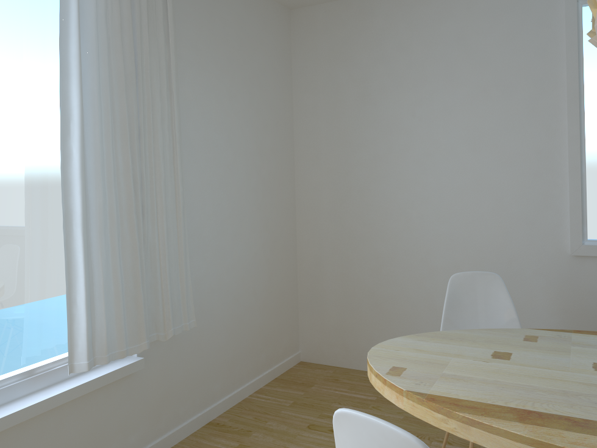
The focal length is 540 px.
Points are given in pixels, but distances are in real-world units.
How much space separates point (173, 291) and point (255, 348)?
106 cm

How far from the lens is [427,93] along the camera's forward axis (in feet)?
11.8

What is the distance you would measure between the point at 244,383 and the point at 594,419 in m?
2.42

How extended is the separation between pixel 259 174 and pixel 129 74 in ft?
4.45

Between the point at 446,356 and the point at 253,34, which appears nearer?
the point at 446,356

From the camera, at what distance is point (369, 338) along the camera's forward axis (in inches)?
156

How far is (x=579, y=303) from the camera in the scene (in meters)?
3.31

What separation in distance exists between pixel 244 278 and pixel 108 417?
124 centimetres

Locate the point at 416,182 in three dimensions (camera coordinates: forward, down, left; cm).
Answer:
(371, -28, -81)

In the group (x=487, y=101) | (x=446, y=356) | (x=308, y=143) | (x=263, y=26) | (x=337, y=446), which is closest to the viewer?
(x=337, y=446)

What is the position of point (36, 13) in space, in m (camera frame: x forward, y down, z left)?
(2.25, -0.90, 1.12)

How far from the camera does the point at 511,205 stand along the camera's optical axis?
3.43 metres

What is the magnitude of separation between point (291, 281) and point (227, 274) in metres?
0.84

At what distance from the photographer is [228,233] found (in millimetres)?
3371

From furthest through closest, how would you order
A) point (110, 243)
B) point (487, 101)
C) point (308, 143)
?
point (308, 143) → point (487, 101) → point (110, 243)

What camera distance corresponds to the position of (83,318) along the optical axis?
90.6 inches

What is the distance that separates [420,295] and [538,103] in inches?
57.6

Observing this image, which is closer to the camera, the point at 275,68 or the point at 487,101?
the point at 487,101

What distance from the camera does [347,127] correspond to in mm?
3901

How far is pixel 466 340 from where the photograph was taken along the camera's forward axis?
221 centimetres

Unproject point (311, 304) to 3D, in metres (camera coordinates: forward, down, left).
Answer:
(4.17, 0.61, -0.10)

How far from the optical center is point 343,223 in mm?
3982

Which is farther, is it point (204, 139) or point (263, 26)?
point (263, 26)
